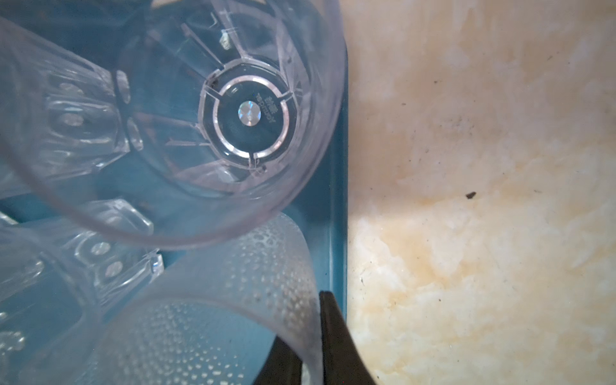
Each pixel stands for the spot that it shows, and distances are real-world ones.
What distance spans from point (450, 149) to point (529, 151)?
0.179 ft

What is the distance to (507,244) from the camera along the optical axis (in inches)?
6.23

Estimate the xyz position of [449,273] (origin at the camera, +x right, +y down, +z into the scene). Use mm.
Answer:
(105, 59, 162)

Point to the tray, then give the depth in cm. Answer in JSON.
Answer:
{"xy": [334, 216], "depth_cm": 15.1}

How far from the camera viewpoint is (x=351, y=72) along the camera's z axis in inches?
5.46

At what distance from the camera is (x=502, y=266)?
6.34 inches

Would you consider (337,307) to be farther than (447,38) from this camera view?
No

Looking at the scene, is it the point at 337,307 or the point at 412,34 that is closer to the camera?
the point at 337,307

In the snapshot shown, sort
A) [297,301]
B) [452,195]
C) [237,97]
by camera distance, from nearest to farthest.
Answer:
1. [297,301]
2. [237,97]
3. [452,195]

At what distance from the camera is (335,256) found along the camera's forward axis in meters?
0.15

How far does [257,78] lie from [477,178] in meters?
0.16

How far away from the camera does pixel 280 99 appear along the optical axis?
0.439 feet

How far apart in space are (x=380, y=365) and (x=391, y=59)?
21.5 centimetres

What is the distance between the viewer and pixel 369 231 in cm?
15.7

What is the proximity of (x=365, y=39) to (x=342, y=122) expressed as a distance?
50 mm

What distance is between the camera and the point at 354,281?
163 mm

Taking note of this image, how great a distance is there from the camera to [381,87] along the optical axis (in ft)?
0.46

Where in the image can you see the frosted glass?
(206,299)

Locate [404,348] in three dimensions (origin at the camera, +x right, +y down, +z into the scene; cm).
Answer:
(7.6, 11.9, 17.3)
